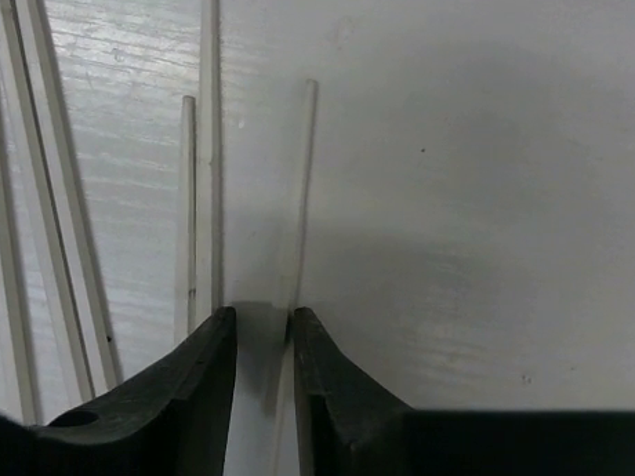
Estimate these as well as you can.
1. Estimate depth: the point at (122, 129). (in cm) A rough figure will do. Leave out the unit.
13
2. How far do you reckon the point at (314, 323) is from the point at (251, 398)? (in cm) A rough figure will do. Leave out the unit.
4
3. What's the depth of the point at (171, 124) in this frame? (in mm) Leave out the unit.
135
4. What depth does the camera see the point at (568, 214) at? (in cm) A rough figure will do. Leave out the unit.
15
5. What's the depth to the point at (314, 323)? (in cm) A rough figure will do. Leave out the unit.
13
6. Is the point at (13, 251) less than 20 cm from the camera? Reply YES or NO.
YES
